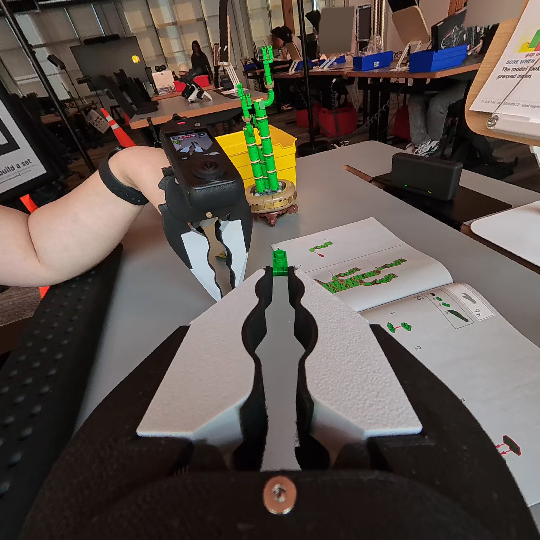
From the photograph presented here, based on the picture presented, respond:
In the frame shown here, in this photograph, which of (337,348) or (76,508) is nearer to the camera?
(76,508)

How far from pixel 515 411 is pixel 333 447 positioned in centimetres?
22.4

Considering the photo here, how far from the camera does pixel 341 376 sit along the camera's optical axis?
7.4 cm

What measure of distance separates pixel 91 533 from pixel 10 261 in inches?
18.26

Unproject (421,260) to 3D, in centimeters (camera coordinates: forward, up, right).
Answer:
(35.2, 1.0, 19.2)

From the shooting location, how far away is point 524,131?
28.8cm

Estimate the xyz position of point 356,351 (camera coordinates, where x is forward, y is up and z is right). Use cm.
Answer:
(8.2, -2.4, 2.6)

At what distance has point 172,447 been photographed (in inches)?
2.35

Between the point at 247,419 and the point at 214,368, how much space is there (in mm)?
17

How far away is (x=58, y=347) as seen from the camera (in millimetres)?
325

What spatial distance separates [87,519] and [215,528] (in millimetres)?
24

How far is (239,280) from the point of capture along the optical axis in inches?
13.82

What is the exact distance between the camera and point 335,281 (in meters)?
0.358

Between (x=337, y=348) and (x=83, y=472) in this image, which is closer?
(x=83, y=472)

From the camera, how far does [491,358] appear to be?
23.7 centimetres

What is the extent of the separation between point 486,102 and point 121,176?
43.1 cm

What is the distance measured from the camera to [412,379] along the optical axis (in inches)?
2.83

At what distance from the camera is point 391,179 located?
57.0 centimetres

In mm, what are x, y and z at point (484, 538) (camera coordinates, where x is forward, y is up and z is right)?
(40, -42, 34)

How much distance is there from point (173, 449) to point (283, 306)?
0.948 ft
